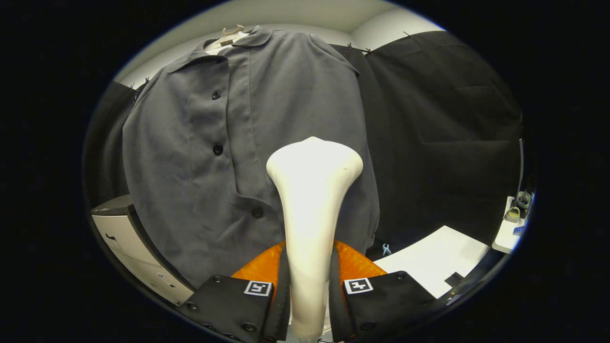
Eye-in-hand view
How far do you reckon point <341, 187> is from point <419, 194> (centimetres)? Roughly is fine.
Around 98cm
Where in the image can you see a white garment steamer?
<311, 200>
Distance of point <355, 170> from the lens (centimetres)? Roughly is fine.
Around 15cm
grey shirt visible? Yes or no?
Yes
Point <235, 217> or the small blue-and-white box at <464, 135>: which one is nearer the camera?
Not in frame
